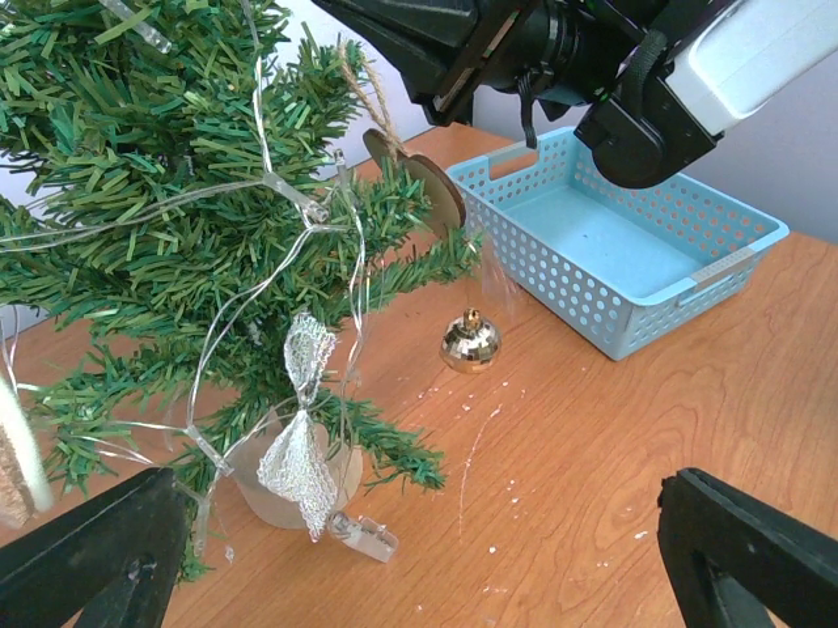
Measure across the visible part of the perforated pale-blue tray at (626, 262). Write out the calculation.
Physical size ≈ 29.2 cm
Edges: (519, 144), (713, 304)
Size in the image = √((713 - 519)² + (304 - 144)²) = 251 px
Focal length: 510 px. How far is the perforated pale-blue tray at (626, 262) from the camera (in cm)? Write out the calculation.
Distance = focal length × physical size / size in the image = 510 × 29.2 / 251 = 59.3 cm
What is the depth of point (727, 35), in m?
0.27
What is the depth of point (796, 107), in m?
0.61
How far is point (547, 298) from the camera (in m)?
0.52
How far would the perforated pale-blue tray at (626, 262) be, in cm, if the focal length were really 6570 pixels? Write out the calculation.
Distance = focal length × physical size / size in the image = 6570 × 29.2 / 251 = 764.3 cm
